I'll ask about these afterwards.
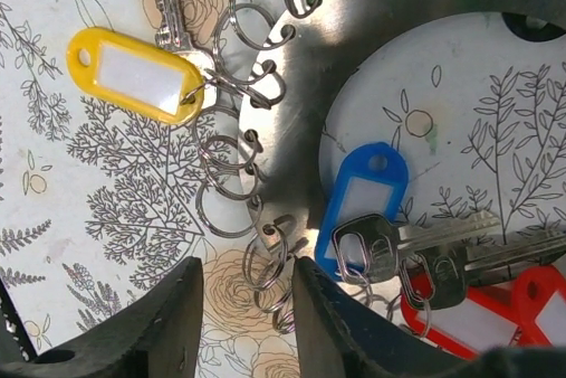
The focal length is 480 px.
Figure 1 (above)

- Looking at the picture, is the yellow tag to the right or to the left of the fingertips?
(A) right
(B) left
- (B) left
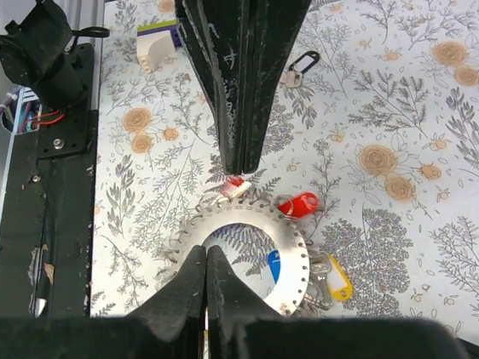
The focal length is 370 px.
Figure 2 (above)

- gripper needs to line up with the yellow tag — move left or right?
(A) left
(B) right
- (B) right
